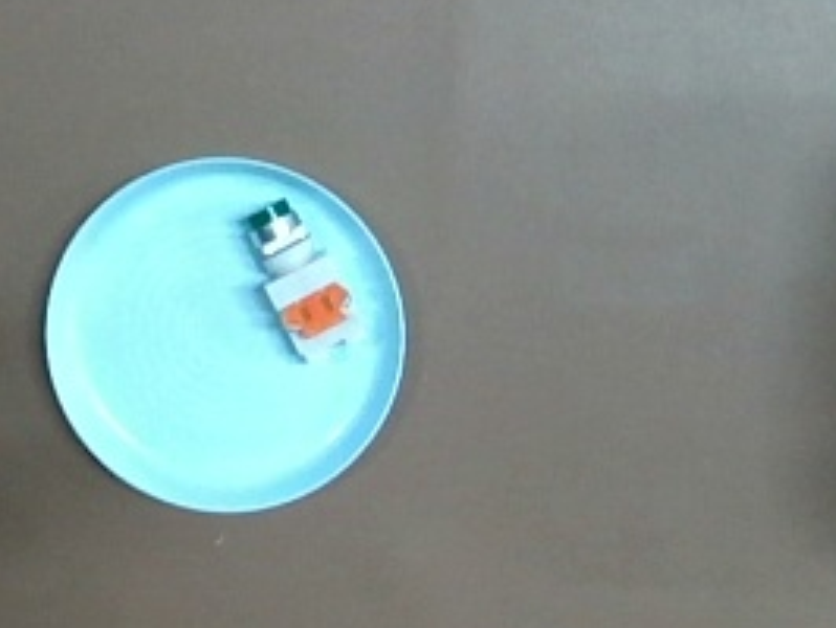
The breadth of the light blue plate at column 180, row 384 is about 18.3cm.
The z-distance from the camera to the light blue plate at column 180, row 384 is 63.5cm.
